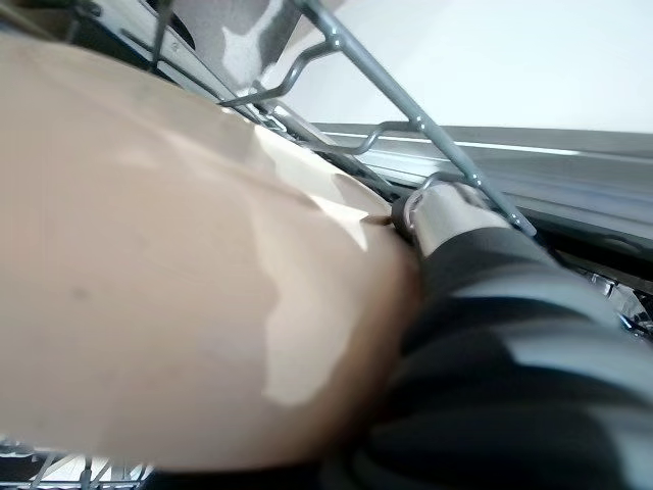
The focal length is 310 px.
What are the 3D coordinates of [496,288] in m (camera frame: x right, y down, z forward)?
(0.029, 0.006, 0.053)

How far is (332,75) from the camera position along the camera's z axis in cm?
37.8

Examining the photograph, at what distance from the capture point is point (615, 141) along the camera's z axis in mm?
150

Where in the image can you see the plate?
[154,286]

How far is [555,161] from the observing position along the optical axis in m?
0.173

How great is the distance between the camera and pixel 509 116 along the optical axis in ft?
0.602

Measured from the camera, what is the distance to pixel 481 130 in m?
0.205

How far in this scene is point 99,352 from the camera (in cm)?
5.2

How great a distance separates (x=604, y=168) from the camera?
15.5 centimetres

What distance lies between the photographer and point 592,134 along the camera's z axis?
15.7 cm

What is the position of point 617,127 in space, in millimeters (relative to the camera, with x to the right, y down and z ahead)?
(139, -58, 147)

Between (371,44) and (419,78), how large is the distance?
11.3cm
